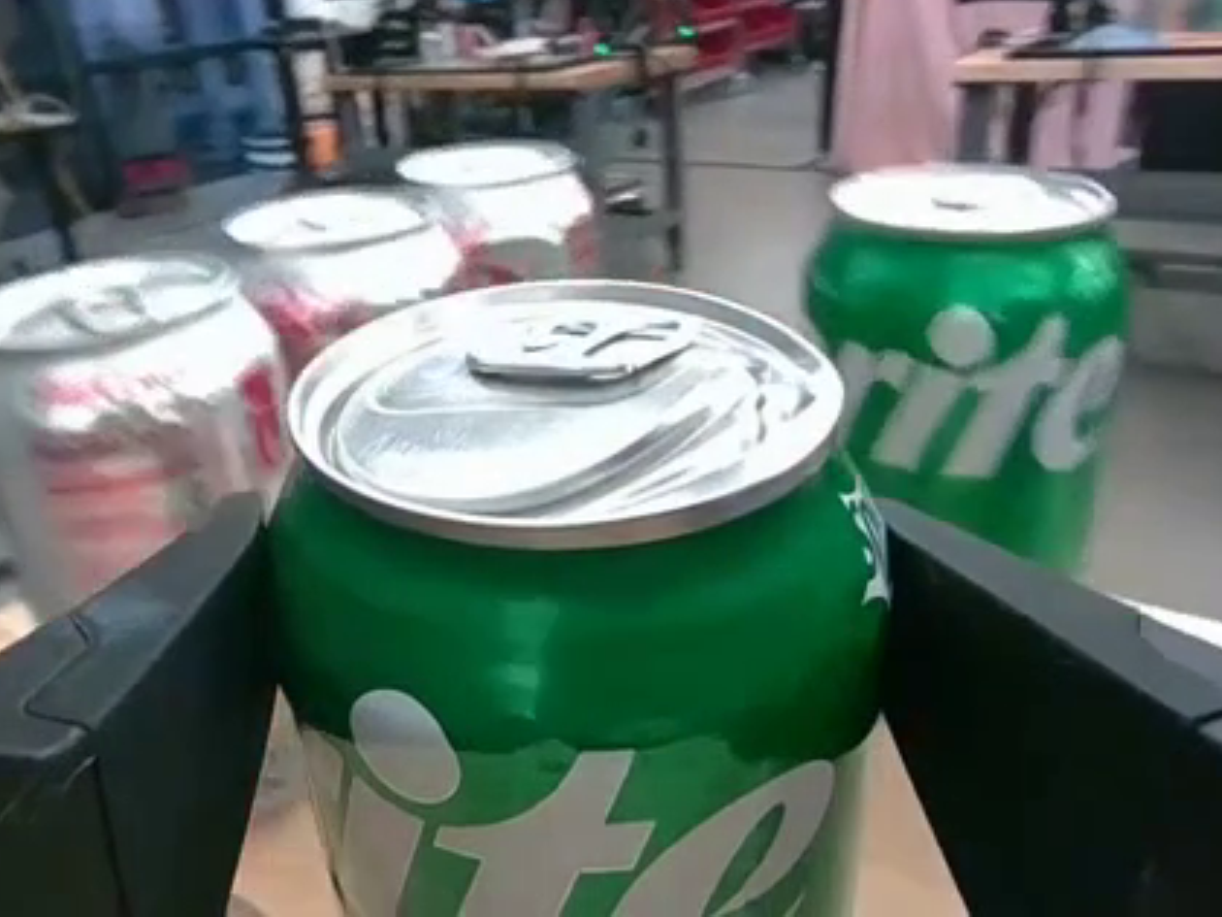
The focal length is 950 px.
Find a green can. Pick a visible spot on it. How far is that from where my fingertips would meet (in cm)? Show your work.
Where the fingertips would meet: pixel (597, 543), depth ≈ 10.9 cm
Green can: pixel (979, 347), depth ≈ 18.1 cm
Ahead = object depth - fingertip depth = 18.1 - 10.9 = 7.2 cm
Right of the fingertips ≈ 8.0 cm
Down from the fingertips ≈ -2.5 cm
Distance = √(ahead² + right² + down²) = √(7.2² + 8.0² + (-2.5)²) = 11.0 cm
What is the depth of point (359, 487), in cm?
7.8
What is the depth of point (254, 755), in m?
0.09
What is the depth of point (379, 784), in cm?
8.1
